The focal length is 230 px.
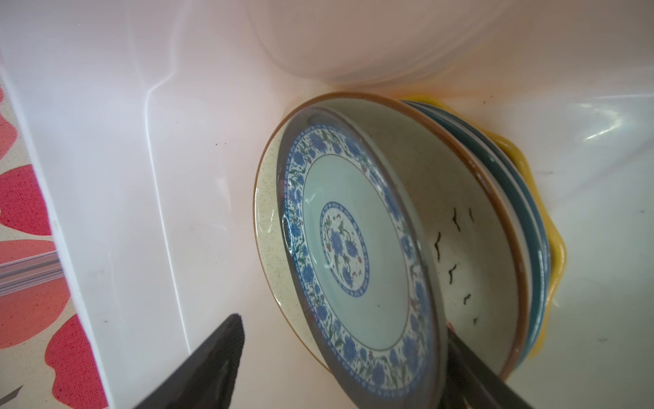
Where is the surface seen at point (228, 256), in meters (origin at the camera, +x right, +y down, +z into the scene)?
(-0.088, 0.048, 0.196)

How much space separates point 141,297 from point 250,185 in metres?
0.105

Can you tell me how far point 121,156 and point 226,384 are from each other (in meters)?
0.137

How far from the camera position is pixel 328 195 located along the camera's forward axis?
132 mm

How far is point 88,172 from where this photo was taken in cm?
13.1

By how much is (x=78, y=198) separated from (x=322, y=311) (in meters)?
0.160

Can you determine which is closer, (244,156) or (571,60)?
(571,60)

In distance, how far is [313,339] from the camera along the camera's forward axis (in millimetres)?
172

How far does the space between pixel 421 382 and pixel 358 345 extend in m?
0.051

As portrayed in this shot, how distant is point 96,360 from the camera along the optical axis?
148mm

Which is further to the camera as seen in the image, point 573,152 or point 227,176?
point 227,176

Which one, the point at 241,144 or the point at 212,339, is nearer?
the point at 212,339

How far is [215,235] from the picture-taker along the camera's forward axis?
186 millimetres

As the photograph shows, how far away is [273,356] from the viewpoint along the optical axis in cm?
19.2

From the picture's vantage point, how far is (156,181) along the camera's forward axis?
154mm

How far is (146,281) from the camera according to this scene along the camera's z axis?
0.529 feet

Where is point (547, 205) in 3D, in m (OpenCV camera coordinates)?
(0.120, 0.005, 0.126)
